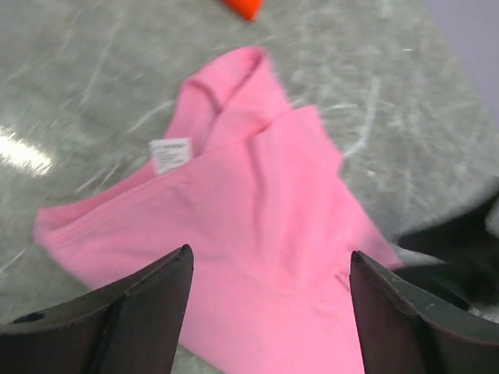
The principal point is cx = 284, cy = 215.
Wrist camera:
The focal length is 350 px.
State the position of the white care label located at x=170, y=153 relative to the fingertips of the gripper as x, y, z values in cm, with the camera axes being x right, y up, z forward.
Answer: (-8.5, 6.7, 12.8)
